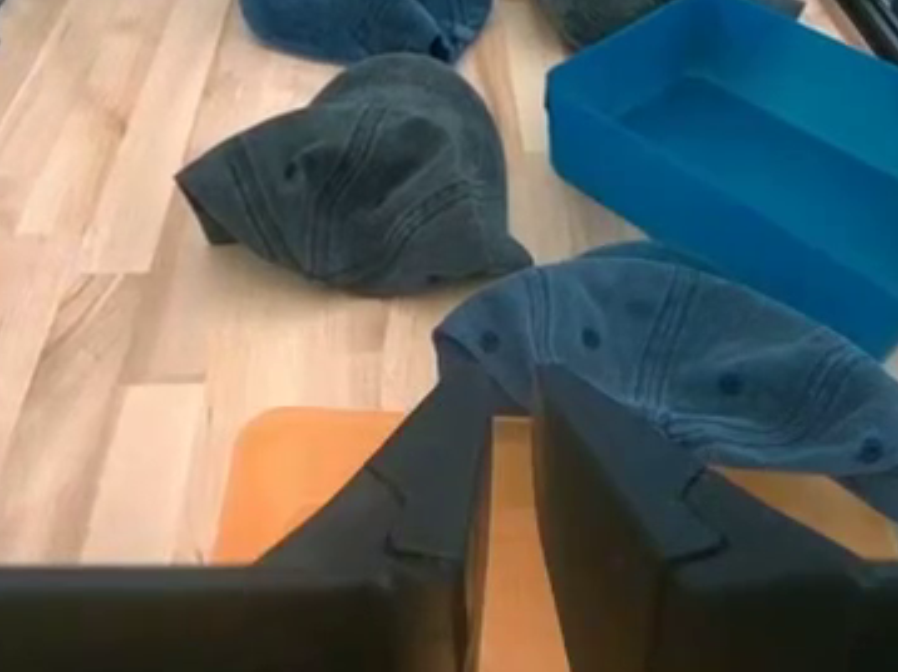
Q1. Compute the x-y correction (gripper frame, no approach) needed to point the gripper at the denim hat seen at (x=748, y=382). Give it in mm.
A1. 111 mm right and 101 mm down

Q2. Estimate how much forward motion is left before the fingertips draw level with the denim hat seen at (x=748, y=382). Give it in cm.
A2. 18.9 cm

